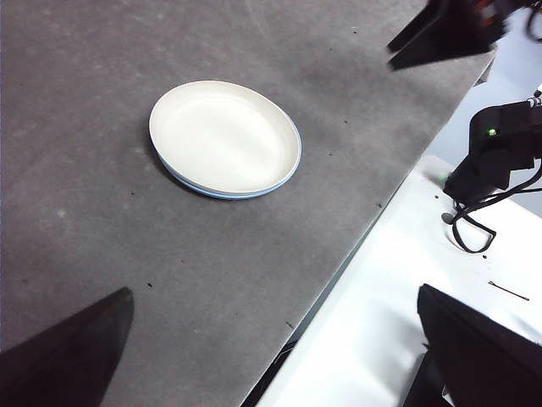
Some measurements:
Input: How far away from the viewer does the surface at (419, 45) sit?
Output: 379 millimeters.
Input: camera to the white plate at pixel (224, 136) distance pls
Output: 548 millimeters.
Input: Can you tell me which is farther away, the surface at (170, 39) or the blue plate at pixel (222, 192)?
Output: The surface at (170, 39).
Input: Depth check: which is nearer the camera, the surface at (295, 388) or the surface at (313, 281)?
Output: The surface at (295, 388).
